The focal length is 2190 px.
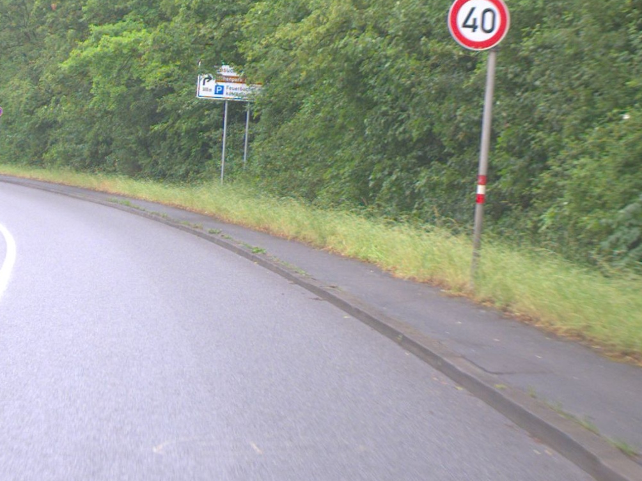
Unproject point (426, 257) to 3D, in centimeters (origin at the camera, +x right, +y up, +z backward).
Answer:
(125, -20, -2594)

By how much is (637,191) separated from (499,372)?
8611 millimetres

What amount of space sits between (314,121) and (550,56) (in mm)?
19740

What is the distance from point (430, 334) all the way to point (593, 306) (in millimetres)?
1342

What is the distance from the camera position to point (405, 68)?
34.4 m

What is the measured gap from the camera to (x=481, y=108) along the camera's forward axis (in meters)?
30.7

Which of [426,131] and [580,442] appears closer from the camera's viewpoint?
[580,442]

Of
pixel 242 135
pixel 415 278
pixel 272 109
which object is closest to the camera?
pixel 415 278

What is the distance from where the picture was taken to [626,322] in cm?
1611

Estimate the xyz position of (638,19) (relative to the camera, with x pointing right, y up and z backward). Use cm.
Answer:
(373, 259, -2596)

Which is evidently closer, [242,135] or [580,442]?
[580,442]

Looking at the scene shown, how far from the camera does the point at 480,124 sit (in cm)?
3044

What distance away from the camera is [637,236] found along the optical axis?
73.7ft

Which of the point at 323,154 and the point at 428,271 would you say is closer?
the point at 428,271

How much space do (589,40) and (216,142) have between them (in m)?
40.4

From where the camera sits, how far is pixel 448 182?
111 ft

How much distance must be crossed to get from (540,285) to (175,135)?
162ft

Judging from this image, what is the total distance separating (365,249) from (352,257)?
1538mm

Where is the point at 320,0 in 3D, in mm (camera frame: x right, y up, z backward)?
(-20, 4609, -42244)

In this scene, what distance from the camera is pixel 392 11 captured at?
32.9 m

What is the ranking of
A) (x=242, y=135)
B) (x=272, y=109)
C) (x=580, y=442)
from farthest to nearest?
1. (x=242, y=135)
2. (x=272, y=109)
3. (x=580, y=442)

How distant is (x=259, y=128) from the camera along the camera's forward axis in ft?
201

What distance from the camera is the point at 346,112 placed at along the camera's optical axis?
41933mm
